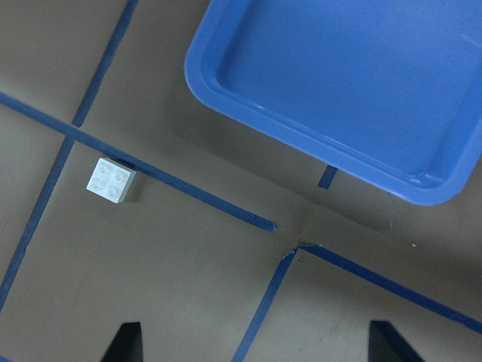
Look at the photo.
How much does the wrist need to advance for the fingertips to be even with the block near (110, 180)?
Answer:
approx. 16.4 centimeters
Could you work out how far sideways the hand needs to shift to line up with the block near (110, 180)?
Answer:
left 11.3 centimeters
